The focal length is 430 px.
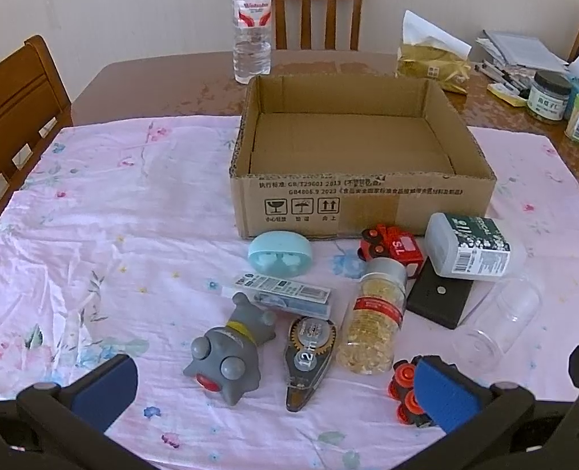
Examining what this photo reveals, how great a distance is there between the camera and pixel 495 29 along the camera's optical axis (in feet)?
4.432

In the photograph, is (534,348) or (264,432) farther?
(534,348)

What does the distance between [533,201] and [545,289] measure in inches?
5.83

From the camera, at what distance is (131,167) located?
51.2 centimetres

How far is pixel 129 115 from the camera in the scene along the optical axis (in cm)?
62.7

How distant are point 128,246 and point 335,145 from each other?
0.912 feet

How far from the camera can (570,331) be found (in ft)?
1.104

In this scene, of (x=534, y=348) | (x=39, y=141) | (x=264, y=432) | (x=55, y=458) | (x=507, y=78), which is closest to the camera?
(x=55, y=458)

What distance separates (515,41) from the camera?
1264 mm

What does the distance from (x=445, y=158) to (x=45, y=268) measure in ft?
1.571

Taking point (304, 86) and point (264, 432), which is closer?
point (264, 432)

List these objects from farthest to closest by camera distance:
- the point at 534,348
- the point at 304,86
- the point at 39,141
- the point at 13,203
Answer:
the point at 39,141 → the point at 304,86 → the point at 13,203 → the point at 534,348

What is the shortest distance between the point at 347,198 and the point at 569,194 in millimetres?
343

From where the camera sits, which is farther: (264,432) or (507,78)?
(507,78)

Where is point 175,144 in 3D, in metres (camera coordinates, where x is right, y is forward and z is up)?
(-0.152, 0.548, 0.123)

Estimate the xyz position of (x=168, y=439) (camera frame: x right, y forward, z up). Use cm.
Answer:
(-8.8, 27.6, -14.8)

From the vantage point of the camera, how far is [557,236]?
1.405ft

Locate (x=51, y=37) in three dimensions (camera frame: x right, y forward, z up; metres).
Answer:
(-0.897, 1.317, 0.772)

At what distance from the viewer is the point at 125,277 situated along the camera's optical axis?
38.5 centimetres

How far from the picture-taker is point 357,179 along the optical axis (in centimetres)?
37.2

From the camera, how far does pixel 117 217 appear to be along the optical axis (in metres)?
0.441

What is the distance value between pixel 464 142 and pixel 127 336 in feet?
1.324

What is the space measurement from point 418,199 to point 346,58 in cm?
50.7
